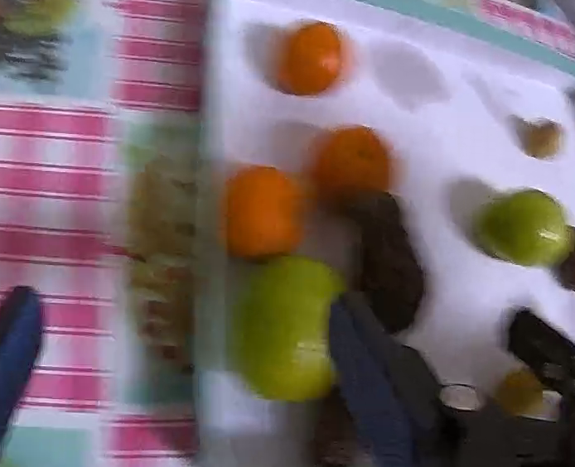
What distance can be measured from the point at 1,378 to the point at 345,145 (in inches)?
6.05

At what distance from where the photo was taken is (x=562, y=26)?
367mm

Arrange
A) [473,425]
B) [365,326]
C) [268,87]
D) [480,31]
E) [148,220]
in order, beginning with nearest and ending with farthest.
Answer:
[473,425]
[365,326]
[148,220]
[268,87]
[480,31]

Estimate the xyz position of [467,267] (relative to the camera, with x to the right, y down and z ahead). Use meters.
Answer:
(0.089, 0.019, 0.240)

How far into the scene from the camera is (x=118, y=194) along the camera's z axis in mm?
189

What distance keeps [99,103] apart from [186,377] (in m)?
0.117

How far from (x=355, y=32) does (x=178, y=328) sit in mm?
184

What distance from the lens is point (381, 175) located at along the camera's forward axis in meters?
0.198

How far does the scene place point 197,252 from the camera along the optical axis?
19.5cm

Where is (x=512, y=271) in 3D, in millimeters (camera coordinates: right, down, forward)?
(120, 23, 252)

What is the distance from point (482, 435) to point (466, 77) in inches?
10.18

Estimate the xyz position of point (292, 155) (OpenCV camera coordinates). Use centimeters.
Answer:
(0.2, -3.4, 22.1)

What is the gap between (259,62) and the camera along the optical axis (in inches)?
9.11

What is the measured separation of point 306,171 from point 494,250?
10.4 cm

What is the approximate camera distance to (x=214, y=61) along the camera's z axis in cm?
19.1

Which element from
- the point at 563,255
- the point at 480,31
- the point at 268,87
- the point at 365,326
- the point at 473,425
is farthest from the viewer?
the point at 480,31

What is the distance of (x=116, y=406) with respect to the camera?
0.538 feet

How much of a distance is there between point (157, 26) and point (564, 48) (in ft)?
1.067

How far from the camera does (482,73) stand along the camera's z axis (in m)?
0.298

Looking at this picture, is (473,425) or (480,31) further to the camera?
(480,31)

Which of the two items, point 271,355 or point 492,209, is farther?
point 492,209

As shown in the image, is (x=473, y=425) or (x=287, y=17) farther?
(x=287, y=17)

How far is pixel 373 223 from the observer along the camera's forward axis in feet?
0.593
